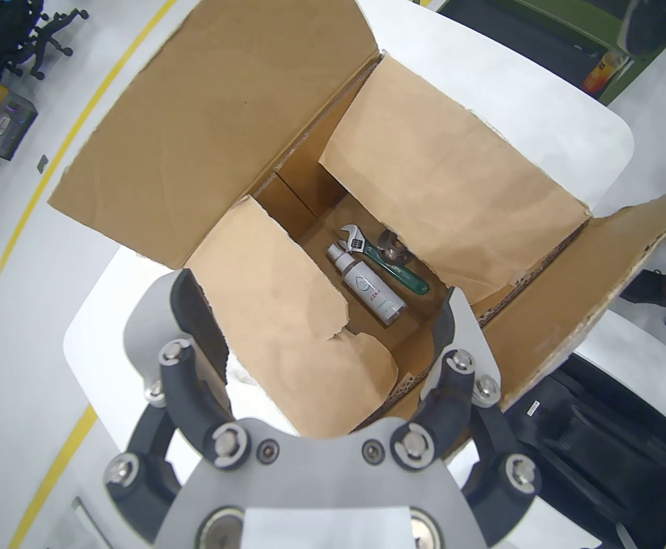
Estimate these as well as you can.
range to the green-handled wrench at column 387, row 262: 360 mm
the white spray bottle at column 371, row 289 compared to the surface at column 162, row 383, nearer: The surface at column 162, row 383
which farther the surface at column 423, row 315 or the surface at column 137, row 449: The surface at column 423, row 315
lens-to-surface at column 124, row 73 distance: 1427 mm
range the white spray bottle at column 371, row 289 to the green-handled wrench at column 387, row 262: 54 mm
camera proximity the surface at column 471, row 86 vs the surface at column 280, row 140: The surface at column 280, row 140
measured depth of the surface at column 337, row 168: 277 mm
